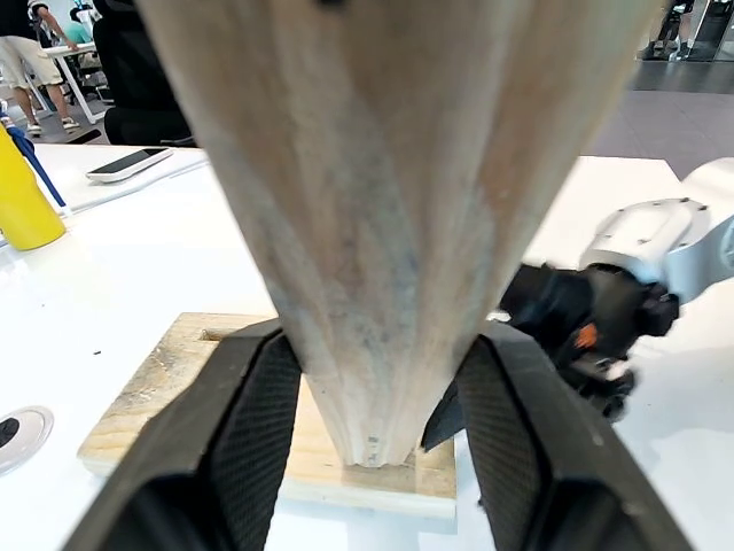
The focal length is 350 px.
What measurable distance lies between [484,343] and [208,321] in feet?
0.865

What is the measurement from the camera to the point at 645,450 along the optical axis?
0.207 m

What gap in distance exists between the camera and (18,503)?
0.637ft

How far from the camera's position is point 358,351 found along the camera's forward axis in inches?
2.93

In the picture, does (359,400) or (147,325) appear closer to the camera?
(359,400)

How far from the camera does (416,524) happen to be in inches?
7.00

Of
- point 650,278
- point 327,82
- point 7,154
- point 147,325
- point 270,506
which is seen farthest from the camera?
point 7,154

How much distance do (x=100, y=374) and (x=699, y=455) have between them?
15.81 inches

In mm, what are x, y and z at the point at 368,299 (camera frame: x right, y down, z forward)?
(-1, 0, 61)

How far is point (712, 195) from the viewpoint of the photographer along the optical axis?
0.670 feet

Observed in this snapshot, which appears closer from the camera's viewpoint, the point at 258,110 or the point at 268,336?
the point at 258,110

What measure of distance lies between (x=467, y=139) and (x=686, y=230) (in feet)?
0.745

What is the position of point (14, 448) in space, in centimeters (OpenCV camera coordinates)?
(-22.9, 9.4, 21.6)

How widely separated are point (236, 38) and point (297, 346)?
0.189 feet

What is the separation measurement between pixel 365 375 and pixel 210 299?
27.0 centimetres

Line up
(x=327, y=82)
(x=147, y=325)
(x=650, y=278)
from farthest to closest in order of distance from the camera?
(x=147, y=325) → (x=650, y=278) → (x=327, y=82)

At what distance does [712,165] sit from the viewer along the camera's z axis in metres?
0.217

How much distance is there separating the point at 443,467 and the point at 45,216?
54.7 cm

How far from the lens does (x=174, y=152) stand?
2.043ft

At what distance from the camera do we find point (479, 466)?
0.073 metres

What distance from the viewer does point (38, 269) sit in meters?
0.367

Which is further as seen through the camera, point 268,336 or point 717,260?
point 717,260

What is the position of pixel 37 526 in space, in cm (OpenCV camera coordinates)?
(-18.6, 12.5, 18.6)
